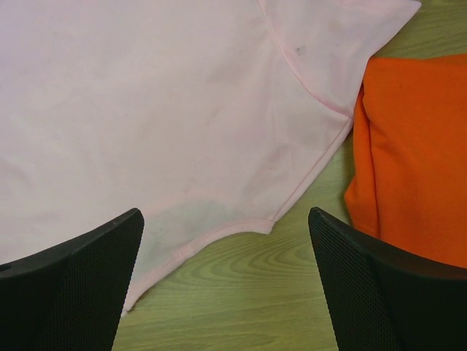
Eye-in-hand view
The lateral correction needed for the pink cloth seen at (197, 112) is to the left.
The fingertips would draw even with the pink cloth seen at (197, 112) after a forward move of 7 inches.
